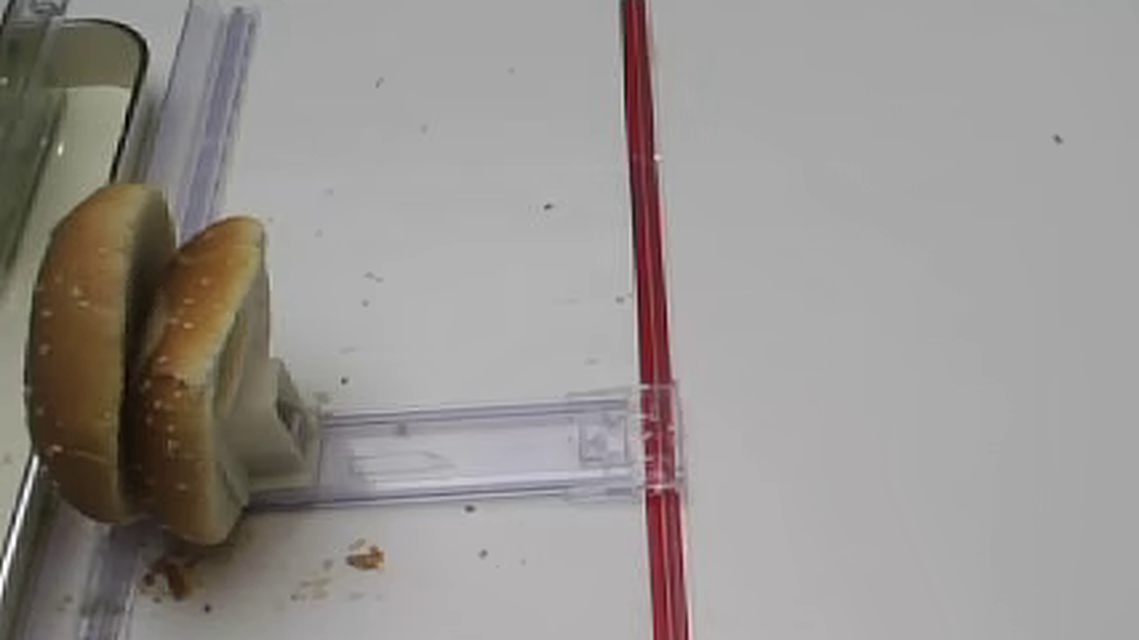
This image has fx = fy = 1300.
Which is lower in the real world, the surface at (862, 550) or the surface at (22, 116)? the surface at (862, 550)
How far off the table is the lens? about 335 mm
